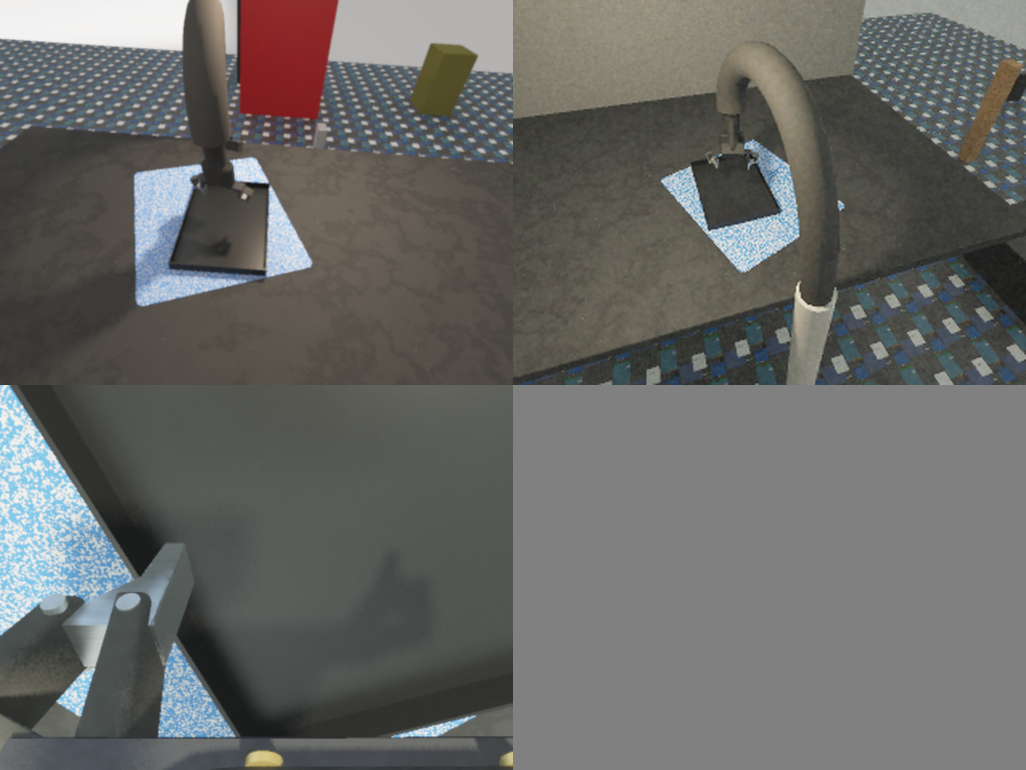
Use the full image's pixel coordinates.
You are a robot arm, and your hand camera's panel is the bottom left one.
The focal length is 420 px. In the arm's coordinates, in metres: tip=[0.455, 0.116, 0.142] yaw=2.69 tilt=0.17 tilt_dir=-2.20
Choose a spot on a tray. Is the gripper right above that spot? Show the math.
Tray: at (333, 421)
Spot straight below the gripper: (334, 467)
Gap right in the picture: about -0.001 m
Gap up in the picture: about 0.020 m
Picture right, in the arm's axes = (cos(yaw), sin(yaw)) = (cos(2.69), sin(2.69)) = (-0.900, 0.436)
Picture up, in the arm's axes = (-sin(yaw), cos(yaw)) = (-0.436, -0.900)
Move = gap right * picture right + gap up * picture up = -0.001 * (-0.900, 0.436) + 0.020 * (-0.436, -0.900) = (-0.008, -0.018) m
Goal = tip + move = (0.455, 0.116) + (-0.008, -0.018) = (0.447, 0.098) m
Distance to move = sqrt((-0.008)^2 + (-0.018)^2) = 0.01970 m
Lined up (within 0.02 m)? 0.01970 < 0.02, so yes
